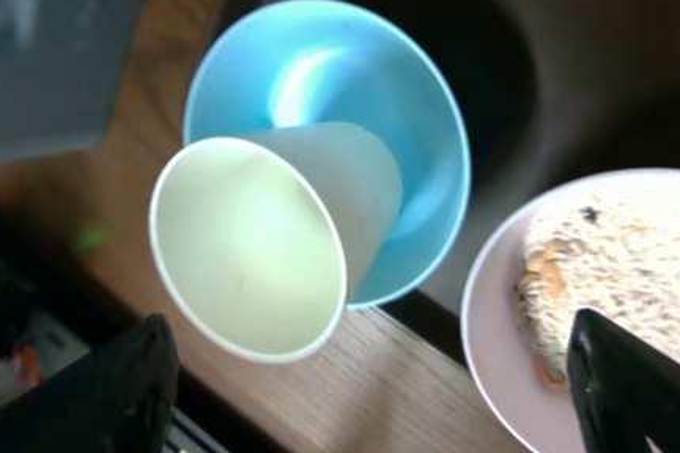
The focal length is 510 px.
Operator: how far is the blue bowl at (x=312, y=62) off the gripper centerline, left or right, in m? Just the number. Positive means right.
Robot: -0.023
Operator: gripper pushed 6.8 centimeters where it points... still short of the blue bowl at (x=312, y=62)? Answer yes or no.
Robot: yes
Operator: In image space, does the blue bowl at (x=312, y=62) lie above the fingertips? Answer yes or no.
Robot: yes
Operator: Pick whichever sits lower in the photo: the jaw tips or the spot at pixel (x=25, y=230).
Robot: the jaw tips
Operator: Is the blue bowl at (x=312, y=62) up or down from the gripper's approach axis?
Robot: up
